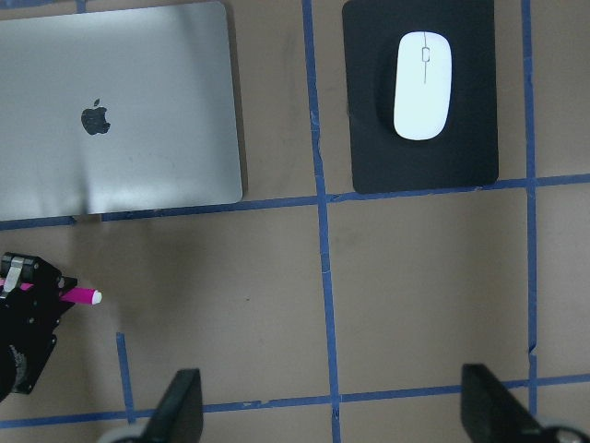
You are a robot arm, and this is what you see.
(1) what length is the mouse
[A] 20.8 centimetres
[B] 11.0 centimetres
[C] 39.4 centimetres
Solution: [B] 11.0 centimetres
